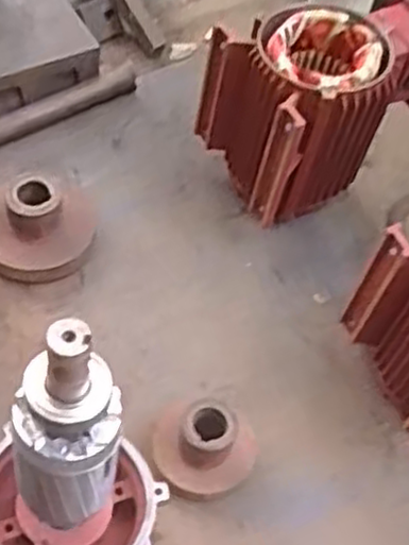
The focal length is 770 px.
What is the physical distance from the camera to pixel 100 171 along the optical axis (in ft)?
3.74

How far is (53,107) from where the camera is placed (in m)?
1.16

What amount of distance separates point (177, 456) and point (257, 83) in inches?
18.89

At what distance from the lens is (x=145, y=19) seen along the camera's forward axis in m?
1.38

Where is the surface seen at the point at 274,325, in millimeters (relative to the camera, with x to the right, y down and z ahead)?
(88, 72, 1015)

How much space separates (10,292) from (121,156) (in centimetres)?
29.1

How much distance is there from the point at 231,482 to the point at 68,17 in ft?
2.50

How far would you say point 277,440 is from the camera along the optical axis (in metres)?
0.91

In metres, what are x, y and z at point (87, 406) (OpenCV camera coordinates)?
(-0.077, 0.089, 0.497)

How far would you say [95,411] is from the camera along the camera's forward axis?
0.50 m

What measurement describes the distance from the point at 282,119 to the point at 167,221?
0.751ft

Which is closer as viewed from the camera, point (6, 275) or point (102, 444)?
point (102, 444)

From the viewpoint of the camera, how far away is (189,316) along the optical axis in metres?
1.00

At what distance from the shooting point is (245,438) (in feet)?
2.82

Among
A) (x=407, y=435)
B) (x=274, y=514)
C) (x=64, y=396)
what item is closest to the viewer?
(x=64, y=396)

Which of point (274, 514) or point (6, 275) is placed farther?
point (6, 275)

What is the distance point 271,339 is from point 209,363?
9.2 centimetres

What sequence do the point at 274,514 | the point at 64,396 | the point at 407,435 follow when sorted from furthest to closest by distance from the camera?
the point at 407,435 → the point at 274,514 → the point at 64,396

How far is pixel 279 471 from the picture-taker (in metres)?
0.88

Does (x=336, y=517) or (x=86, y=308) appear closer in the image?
(x=336, y=517)

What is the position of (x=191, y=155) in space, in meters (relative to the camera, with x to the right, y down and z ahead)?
(-0.023, -0.167, 1.180)

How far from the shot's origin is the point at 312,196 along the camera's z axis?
3.543 ft

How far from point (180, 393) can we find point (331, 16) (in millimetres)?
507
